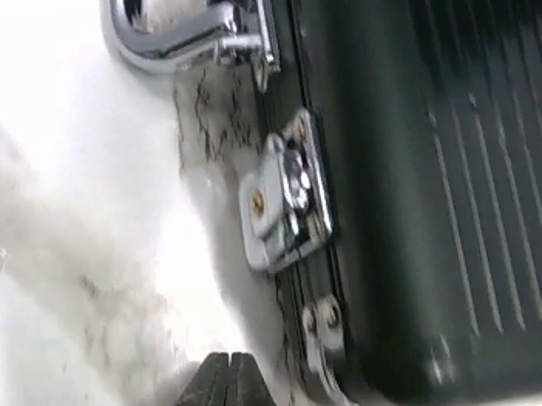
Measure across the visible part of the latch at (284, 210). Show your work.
Physical size ≈ 2.9 cm
Edge pixels: (274, 132), (292, 262)
Apparent size = √((292 − 274)² + (262 − 132)²) = 131 px
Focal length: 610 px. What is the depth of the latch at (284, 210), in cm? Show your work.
Distance from the camera = focal length × physical size / apparent size = 610 × 2.9 / 131 = 13.5 cm
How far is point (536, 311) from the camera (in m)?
0.11
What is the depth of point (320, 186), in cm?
11.9
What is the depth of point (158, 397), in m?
0.15
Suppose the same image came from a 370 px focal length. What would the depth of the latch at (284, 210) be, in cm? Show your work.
Distance from the camera = focal length × physical size / apparent size = 370 × 2.9 / 131 = 8.2 cm
